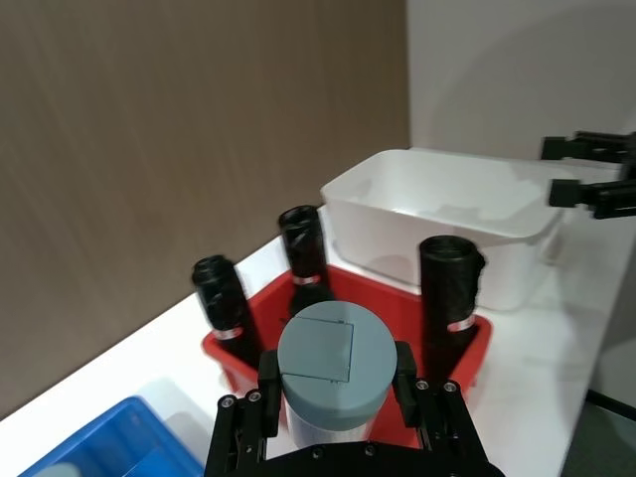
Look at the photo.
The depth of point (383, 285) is 445 millimeters.
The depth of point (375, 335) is 170 millimeters.
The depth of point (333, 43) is 708 millimeters.
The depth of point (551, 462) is 326 millimeters.
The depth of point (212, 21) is 526 millimeters.
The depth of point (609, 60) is 663 millimeters.
